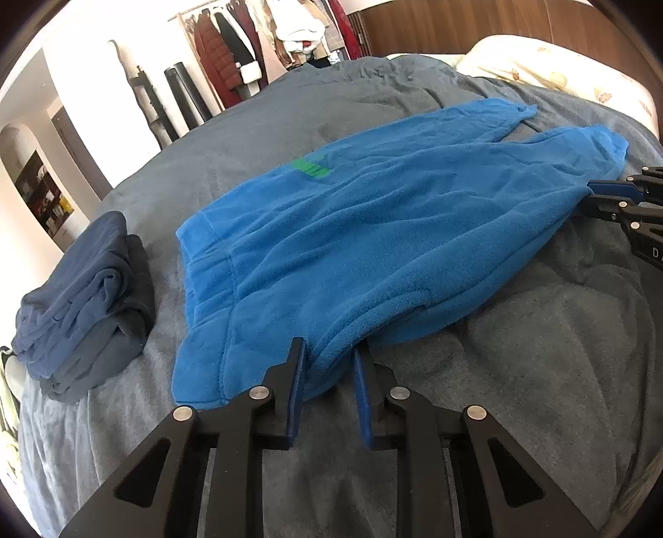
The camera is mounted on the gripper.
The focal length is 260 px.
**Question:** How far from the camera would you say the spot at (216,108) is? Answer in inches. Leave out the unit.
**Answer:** 53

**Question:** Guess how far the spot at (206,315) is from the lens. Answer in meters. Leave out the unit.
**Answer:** 0.18

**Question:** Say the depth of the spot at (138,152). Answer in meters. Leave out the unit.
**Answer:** 1.28

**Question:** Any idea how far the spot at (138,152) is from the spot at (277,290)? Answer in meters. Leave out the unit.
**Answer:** 1.98

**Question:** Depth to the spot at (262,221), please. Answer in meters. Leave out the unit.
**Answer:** 0.23

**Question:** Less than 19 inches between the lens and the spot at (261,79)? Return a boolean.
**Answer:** False

